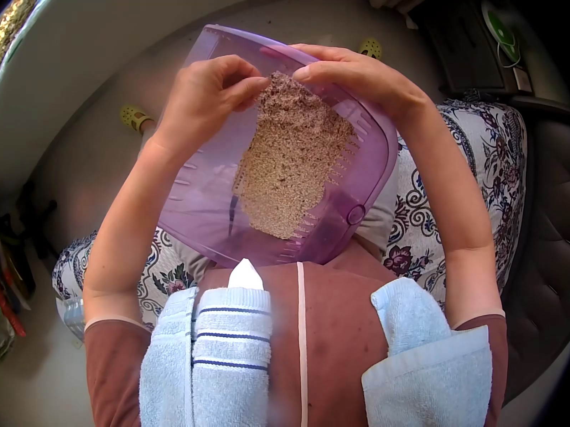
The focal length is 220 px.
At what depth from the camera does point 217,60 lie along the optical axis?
151mm

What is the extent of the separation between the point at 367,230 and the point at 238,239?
0.224 m

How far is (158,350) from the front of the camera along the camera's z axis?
0.455 ft

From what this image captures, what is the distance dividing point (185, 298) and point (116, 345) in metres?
0.092

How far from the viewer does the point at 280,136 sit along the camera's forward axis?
0.253 meters

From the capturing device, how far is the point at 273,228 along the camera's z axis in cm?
30.7

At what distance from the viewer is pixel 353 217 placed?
0.850ft

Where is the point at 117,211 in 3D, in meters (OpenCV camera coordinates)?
(-0.159, -0.005, 0.165)

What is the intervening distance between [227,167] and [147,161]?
117mm

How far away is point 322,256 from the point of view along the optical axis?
10.40 inches

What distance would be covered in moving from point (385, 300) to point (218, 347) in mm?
140

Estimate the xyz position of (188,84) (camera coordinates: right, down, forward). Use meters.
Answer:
(-0.074, -0.106, 0.143)

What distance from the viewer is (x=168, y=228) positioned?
242mm

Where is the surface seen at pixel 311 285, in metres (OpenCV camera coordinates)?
(0.025, 0.067, 0.197)

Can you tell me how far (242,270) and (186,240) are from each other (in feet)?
0.296

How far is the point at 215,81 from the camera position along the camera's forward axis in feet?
0.510

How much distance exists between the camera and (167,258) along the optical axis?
1.592 feet
